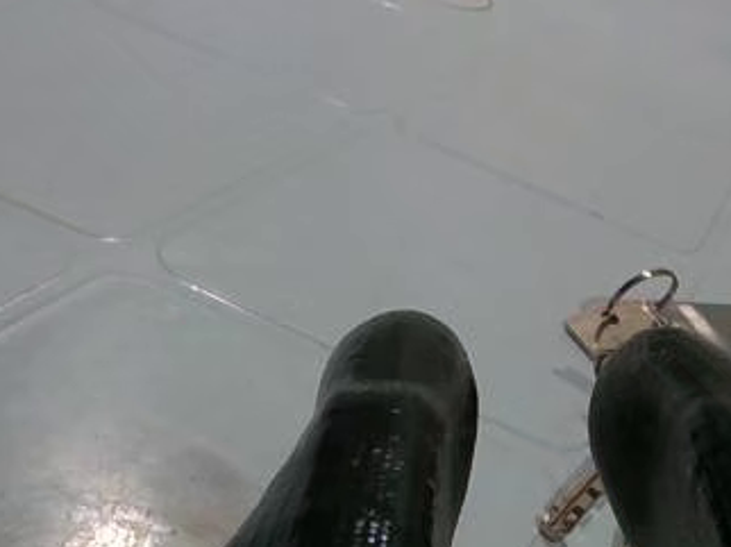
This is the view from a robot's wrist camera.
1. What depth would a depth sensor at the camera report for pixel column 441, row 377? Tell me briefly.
Depth: 8.4 cm.
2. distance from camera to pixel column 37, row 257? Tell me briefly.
Somewhere near 19.7 cm.
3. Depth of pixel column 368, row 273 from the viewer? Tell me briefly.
22.2 cm from the camera.
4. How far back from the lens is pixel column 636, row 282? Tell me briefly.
Maybe 24.7 cm.
